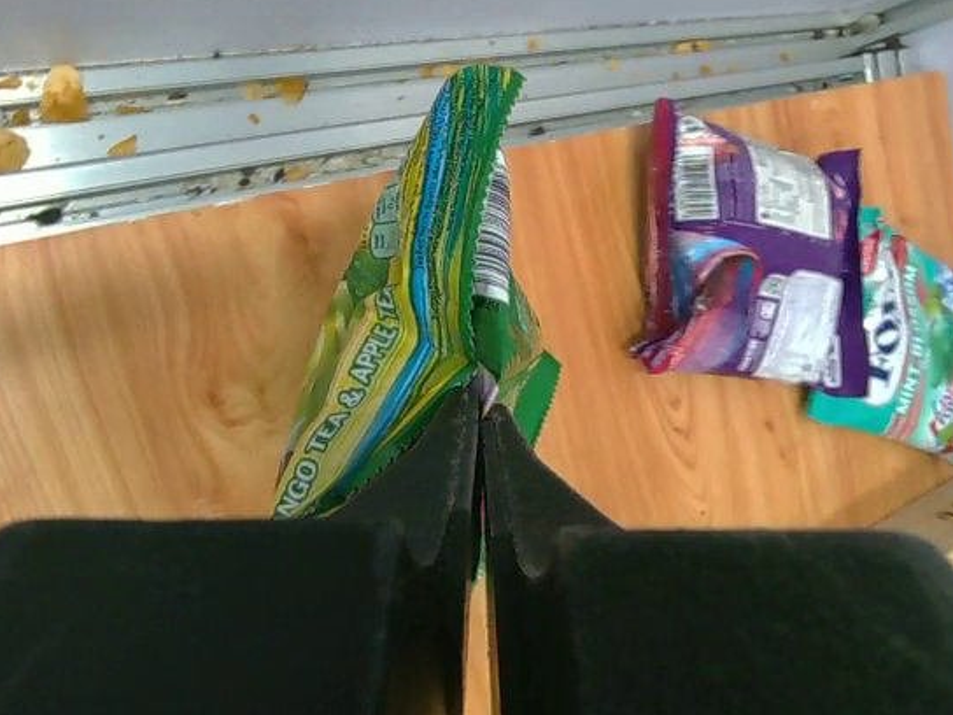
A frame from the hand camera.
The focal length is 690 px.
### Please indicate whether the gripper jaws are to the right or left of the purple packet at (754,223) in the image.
left

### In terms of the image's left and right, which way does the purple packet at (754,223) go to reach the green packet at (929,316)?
right

